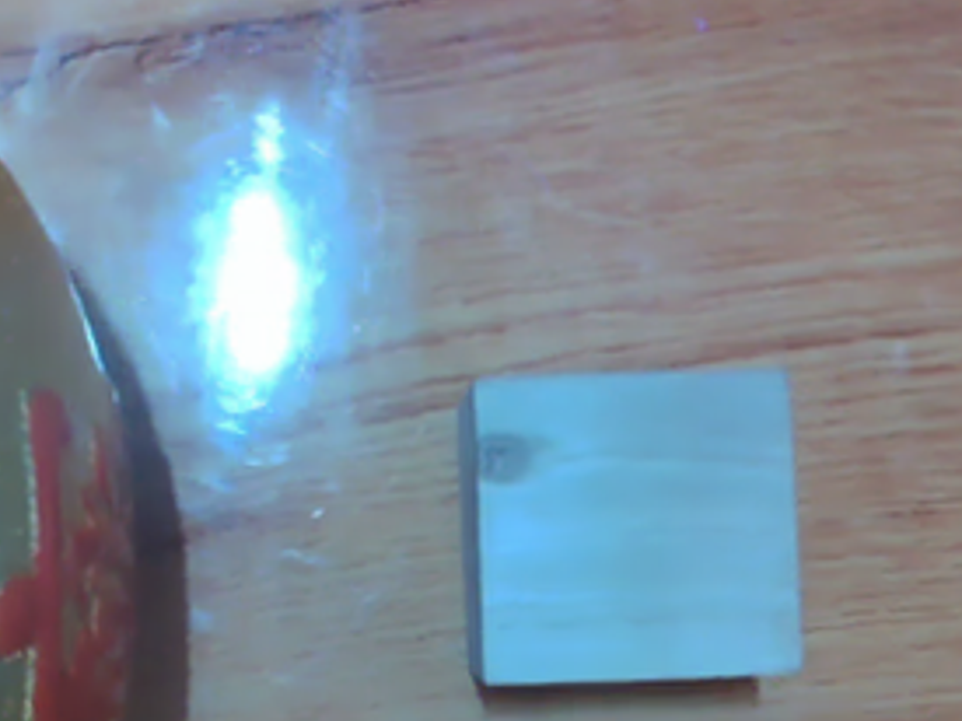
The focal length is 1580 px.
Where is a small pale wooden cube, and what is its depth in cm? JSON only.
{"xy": [624, 467], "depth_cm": 24.8}
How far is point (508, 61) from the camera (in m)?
0.30
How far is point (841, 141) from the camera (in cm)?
30.0
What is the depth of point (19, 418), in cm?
20.8
